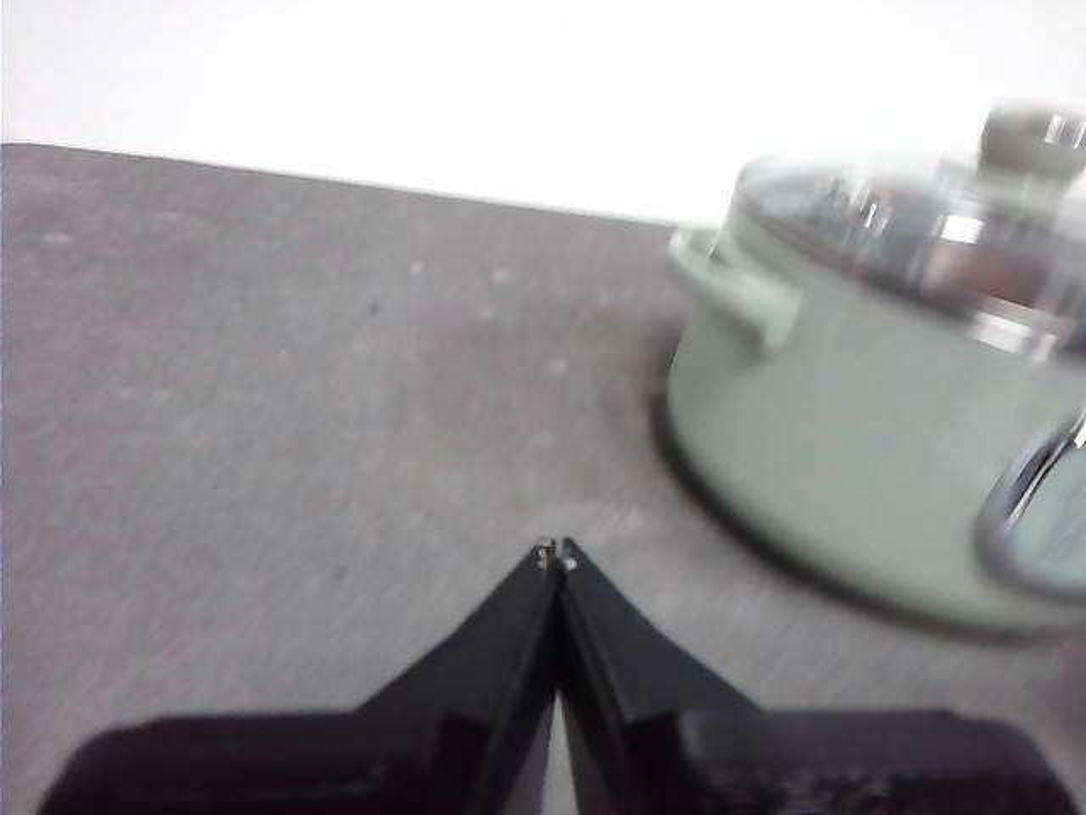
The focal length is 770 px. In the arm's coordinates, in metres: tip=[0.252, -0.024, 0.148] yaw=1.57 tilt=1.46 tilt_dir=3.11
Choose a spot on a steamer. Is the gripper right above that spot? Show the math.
Steamer: pixel (849, 442)
Where the gripper would land: below the picture
Error right in the picture ≈ 0.125 m
Error up in the picture ≈ 0.156 m
Picture right, in the arm's axes = (cos(yaw), sin(yaw)) = (cos(1.57), sin(1.57)) = (0.001, 1.000)
Picture up, in the arm's axes = (-sin(yaw), cos(yaw)) = (-1.000, 0.001)
Move = error right × picture right + error up × picture up = 0.125 × (0.001, 1.000) + 0.156 × (-1.000, 0.001) = (-0.156, 0.125) m
New position = tip + move = (0.252, -0.024) + (-0.156, 0.125) = (0.096, 0.101) m
Length of the move = √((-0.156)² + 0.125²) = 0.200 m
Lined up (within 0.02 m)? 0.200 ≥ 0.02, so no
